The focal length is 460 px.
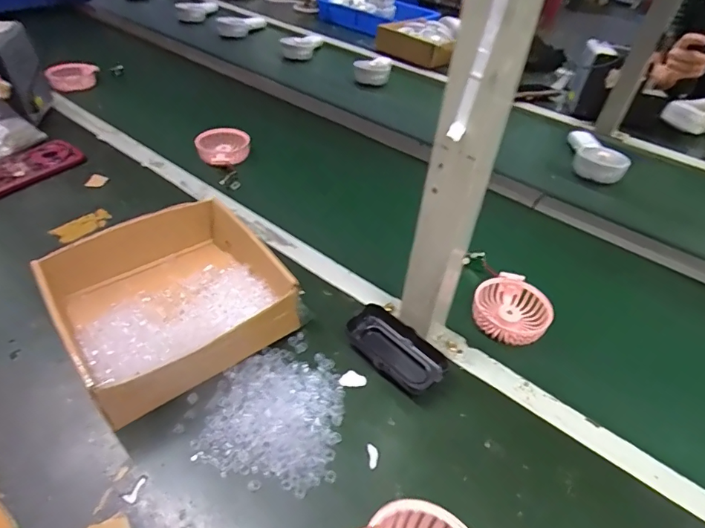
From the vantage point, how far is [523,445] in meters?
0.418

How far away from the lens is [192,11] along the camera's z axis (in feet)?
4.608

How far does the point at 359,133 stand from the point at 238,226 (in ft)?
2.879

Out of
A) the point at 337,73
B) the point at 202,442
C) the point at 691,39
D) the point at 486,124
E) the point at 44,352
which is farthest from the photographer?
the point at 337,73

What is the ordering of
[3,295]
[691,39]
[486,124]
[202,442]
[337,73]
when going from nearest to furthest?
1. [486,124]
2. [202,442]
3. [3,295]
4. [691,39]
5. [337,73]

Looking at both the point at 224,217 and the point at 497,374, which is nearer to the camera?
the point at 497,374

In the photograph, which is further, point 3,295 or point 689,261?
point 689,261

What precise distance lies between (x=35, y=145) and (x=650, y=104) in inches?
46.96

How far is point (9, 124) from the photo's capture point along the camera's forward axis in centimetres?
72.6

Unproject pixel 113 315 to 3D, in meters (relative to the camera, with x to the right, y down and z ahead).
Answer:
(-0.250, 0.054, 0.478)

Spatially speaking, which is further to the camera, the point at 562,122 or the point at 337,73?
the point at 337,73

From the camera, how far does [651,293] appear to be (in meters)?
0.725

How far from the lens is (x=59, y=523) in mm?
357

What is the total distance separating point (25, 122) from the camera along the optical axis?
0.761 meters

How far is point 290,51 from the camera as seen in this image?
48.87 inches

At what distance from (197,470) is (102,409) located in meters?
0.094

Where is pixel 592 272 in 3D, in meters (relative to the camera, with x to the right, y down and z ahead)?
(0.394, 0.014, 0.747)

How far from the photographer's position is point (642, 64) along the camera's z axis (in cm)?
89.6

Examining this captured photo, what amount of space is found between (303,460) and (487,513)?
0.522 ft

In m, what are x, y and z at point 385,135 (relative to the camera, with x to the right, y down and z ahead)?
(0.099, -0.389, 1.371)

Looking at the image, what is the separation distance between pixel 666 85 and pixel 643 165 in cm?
26.1

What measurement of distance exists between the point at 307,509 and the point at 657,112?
1.081 metres

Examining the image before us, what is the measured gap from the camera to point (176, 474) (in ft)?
1.276
